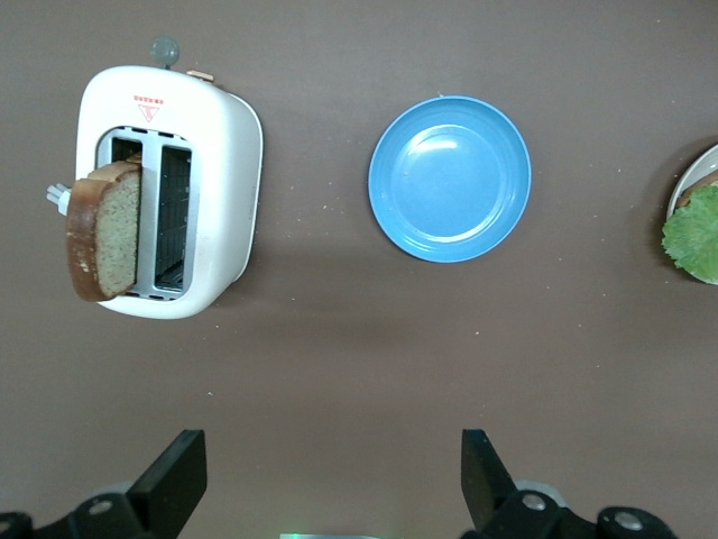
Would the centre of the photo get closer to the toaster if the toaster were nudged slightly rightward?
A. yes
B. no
A.
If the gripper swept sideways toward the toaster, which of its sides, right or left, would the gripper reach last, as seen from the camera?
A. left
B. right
A.
